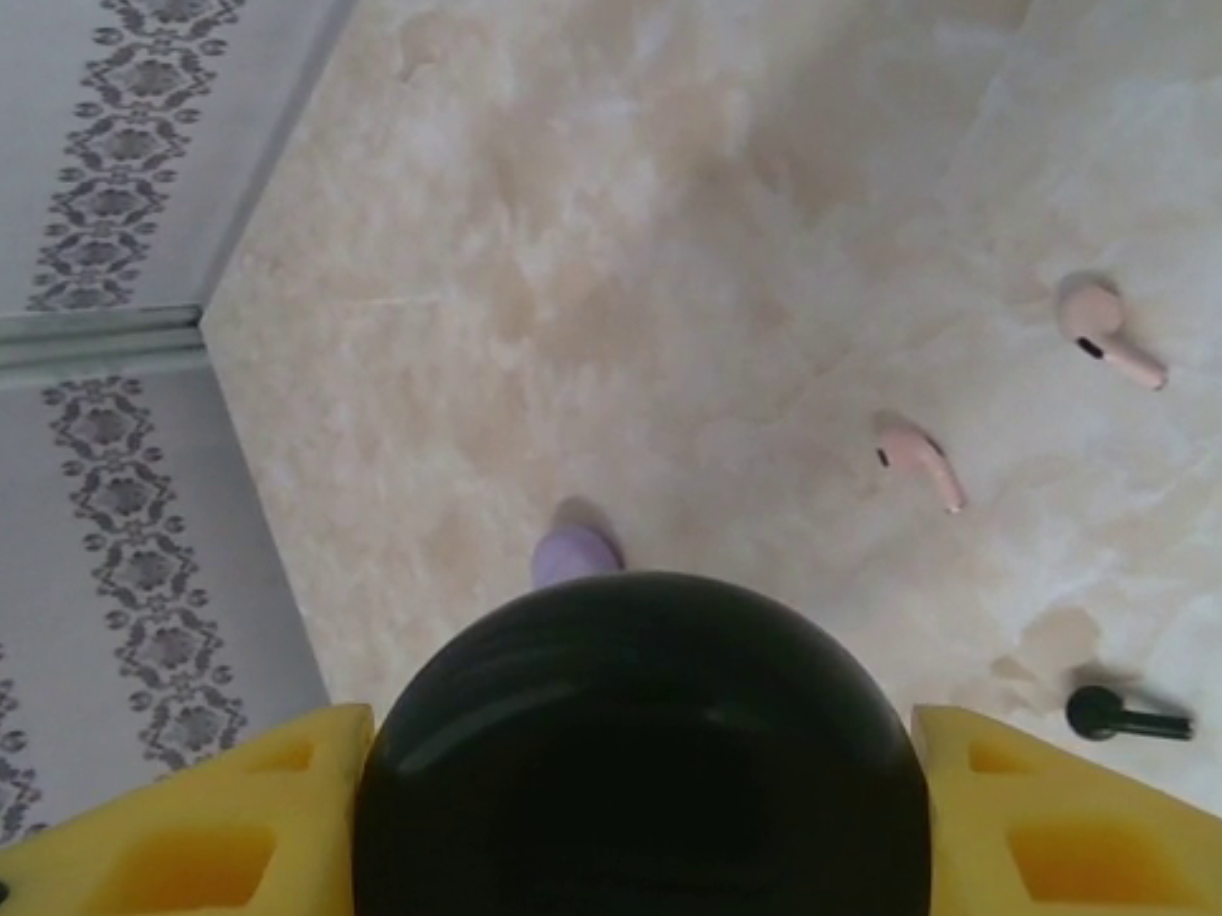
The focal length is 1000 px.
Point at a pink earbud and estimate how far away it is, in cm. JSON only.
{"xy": [1089, 309], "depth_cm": 26.8}
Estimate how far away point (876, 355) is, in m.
0.326
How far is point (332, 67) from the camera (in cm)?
55.4
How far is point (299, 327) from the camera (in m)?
0.631
